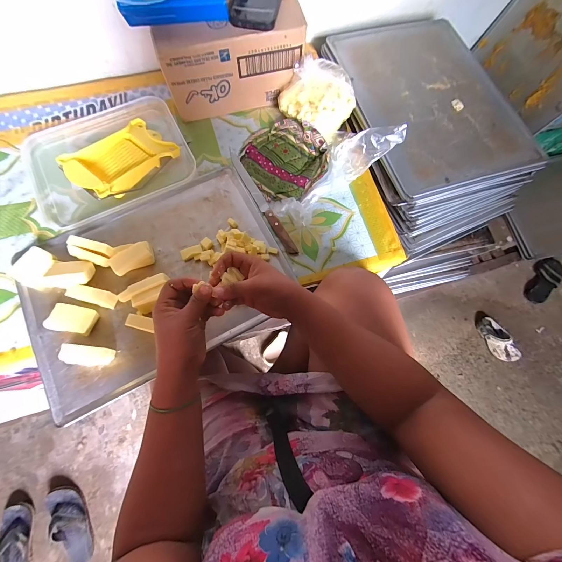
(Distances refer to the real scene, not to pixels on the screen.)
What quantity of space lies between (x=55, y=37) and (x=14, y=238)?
452 millimetres

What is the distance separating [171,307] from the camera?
0.358 metres

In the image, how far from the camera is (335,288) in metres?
0.441

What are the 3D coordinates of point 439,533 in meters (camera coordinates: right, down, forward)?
(0.127, 0.202, 0.218)

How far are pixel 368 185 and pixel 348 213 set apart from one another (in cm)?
8.4

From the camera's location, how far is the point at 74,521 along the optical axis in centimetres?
104.3

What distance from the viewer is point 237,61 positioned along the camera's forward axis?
523 mm

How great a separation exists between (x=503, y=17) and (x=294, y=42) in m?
0.729

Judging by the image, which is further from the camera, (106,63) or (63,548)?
(63,548)

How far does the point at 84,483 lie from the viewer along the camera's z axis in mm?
1092

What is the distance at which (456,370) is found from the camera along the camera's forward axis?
1.213 metres

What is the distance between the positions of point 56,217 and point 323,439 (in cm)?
62.8

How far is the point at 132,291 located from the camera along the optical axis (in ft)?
1.518

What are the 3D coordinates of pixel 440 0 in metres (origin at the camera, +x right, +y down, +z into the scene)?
(0.402, -0.709, 0.690)

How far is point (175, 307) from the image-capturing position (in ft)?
1.186

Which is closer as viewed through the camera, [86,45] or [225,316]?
[225,316]

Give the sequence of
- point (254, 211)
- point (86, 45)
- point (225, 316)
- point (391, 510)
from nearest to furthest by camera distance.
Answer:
point (391, 510) < point (225, 316) < point (254, 211) < point (86, 45)

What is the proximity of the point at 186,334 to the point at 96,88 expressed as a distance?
659mm

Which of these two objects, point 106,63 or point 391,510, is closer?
point 391,510

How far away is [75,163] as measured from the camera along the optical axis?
51.5cm

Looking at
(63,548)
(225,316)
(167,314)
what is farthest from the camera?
(63,548)

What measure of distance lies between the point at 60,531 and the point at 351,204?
154.5 cm

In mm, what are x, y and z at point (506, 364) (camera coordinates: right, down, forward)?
(994, 367, 1203)
